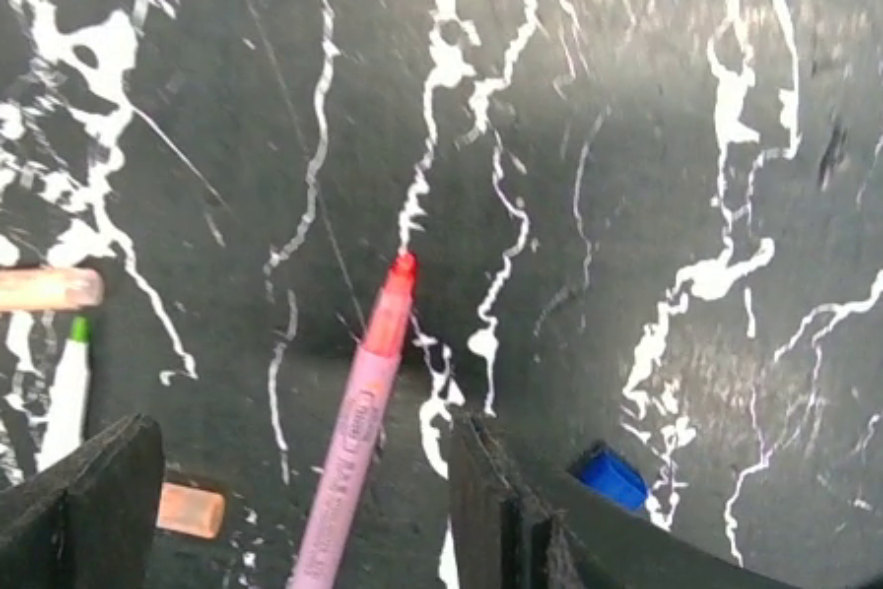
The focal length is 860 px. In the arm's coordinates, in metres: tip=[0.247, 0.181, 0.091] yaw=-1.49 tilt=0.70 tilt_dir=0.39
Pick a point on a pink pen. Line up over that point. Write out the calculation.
Pink pen: at (387, 333)
Spot straight below the gripper: (377, 347)
Error right in the picture ≈ 0.002 m
Error up in the picture ≈ 0.003 m
Picture right, in the arm's axes = (cos(yaw), sin(yaw)) = (cos(-1.49), sin(-1.49)) = (0.081, -0.997)
Picture up, in the arm's axes = (-sin(yaw), cos(yaw)) = (0.997, 0.081)
Move = error right × picture right + error up × picture up = 0.002 × (0.081, -0.997) + 0.003 × (0.997, 0.081) = (0.003, -0.002) m
Goal = tip + move = (0.247, 0.181) + (0.003, -0.002) = (0.250, 0.179) m
Distance to move = √(0.003² + (-0.002)²) = 0.004 m
Already lined up (within 0.02 m)? 0.004 < 0.02, so yes
